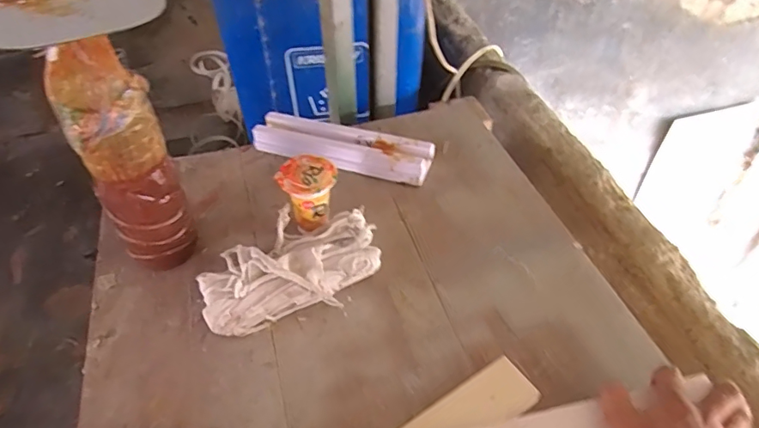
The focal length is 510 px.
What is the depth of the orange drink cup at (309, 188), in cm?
65.4
